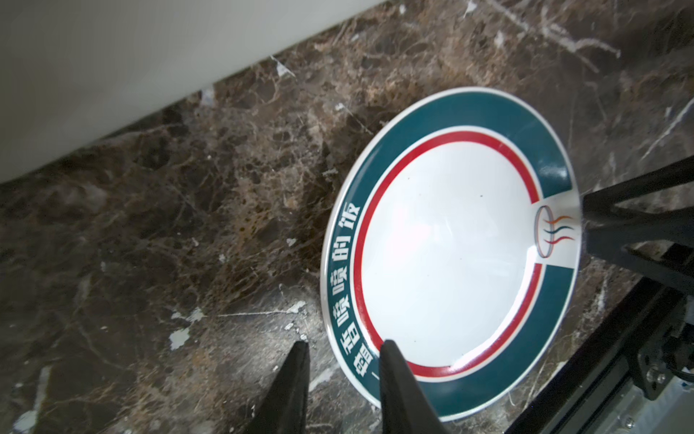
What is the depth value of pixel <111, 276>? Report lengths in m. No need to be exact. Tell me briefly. 0.11 meters or so.
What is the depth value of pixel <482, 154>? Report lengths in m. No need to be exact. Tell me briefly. 0.15 meters or so.
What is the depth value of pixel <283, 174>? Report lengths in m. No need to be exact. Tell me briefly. 0.12 meters or so.
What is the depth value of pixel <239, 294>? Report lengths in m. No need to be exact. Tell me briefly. 0.12 meters or so.
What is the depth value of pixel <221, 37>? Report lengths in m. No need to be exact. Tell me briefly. 0.11 meters or so.
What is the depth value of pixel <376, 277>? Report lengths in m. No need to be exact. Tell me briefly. 0.14 meters or so.
